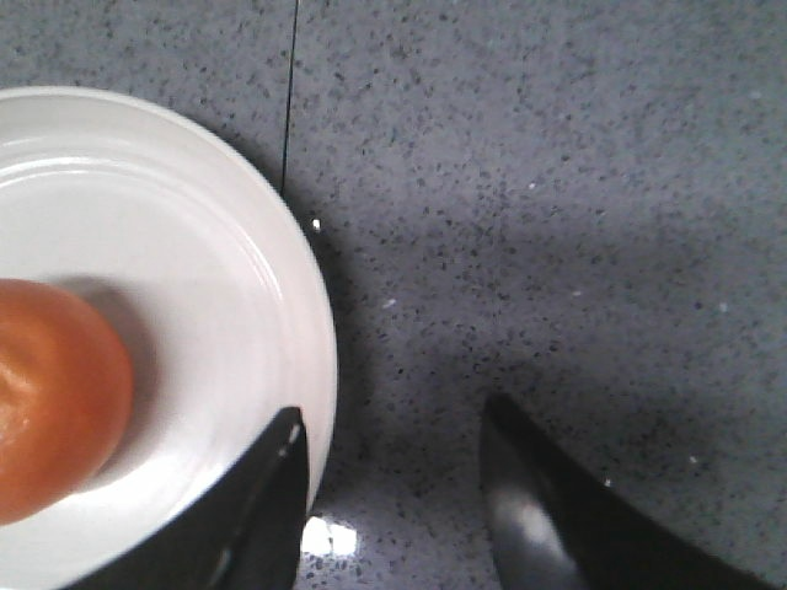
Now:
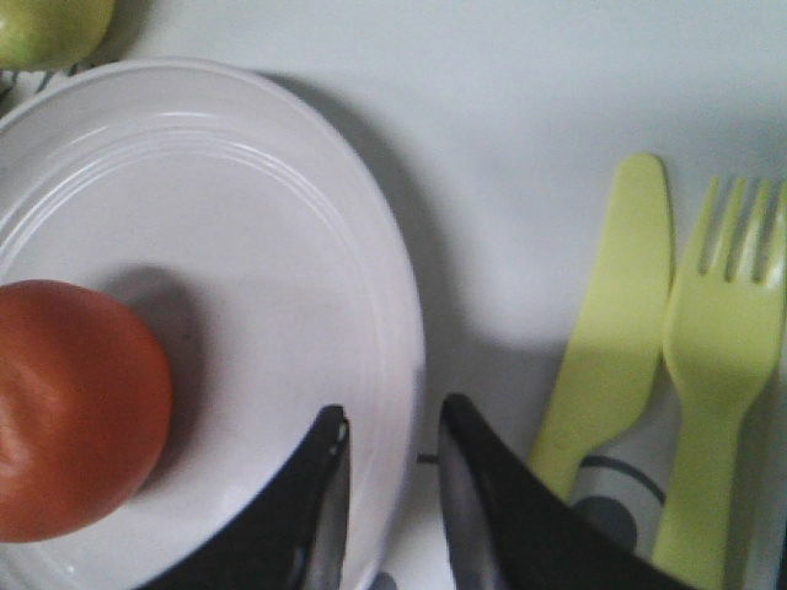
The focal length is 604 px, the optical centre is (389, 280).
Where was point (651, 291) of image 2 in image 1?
out of view
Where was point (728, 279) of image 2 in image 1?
out of view
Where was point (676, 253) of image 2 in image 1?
out of view
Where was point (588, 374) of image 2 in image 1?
out of view
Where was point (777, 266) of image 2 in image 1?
out of view
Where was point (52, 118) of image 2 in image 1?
out of view
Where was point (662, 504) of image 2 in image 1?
out of view
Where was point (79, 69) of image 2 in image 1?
out of view
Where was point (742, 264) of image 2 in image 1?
out of view
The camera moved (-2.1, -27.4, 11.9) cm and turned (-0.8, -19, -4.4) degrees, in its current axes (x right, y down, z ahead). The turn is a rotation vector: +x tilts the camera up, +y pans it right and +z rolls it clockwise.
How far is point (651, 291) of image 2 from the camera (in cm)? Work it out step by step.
In image 1: out of view, so can't triangulate
Estimated depth: about 15.2 cm
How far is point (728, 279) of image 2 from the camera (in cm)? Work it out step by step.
In image 1: out of view, so can't triangulate
Estimated depth: about 14.6 cm
